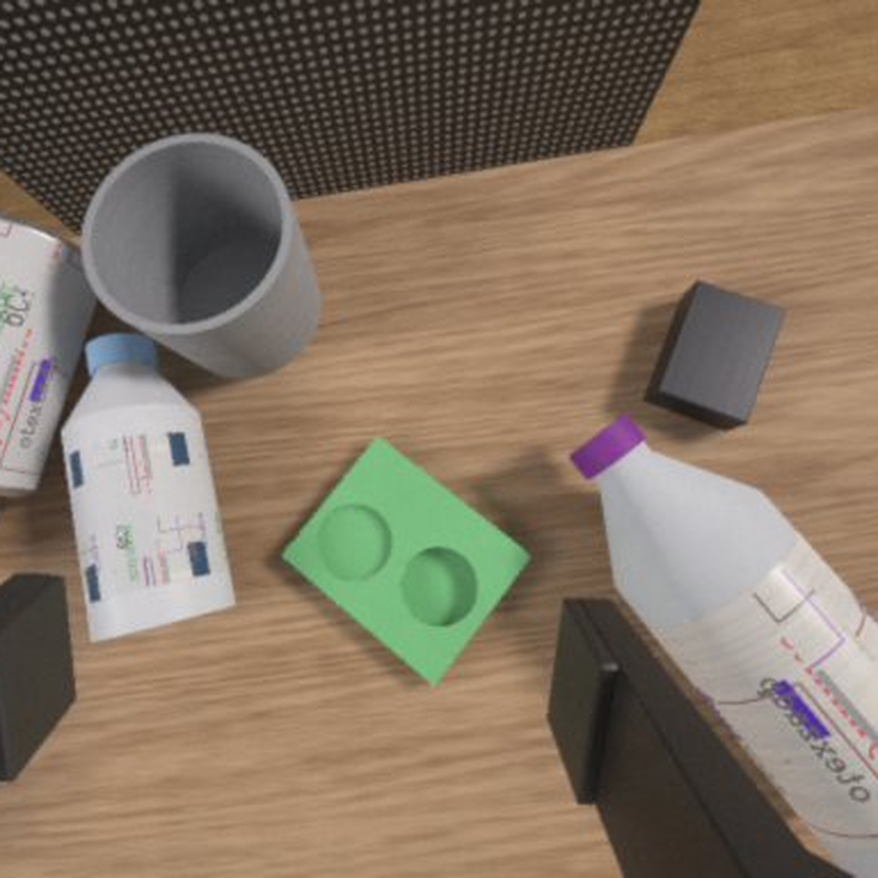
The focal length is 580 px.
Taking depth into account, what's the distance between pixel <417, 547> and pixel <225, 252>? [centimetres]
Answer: 18.5
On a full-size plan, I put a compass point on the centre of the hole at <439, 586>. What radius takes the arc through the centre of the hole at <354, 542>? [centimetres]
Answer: 4.4
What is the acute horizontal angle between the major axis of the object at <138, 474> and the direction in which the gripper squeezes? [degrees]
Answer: 73
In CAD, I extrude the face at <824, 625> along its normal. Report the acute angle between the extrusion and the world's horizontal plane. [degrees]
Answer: 77
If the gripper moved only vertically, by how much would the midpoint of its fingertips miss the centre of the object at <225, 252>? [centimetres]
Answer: 16.1
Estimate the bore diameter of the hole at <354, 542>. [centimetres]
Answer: 3.6
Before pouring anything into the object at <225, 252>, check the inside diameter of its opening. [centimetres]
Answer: 7.9
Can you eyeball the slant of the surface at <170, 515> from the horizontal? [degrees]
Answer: 42
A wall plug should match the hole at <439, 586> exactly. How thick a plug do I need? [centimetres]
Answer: 3.5
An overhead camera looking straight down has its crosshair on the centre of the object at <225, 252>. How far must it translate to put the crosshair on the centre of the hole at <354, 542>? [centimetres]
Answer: 13.7
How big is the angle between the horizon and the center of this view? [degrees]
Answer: 80
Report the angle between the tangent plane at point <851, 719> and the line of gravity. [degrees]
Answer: 79
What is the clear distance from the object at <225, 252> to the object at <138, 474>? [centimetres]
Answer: 0.4
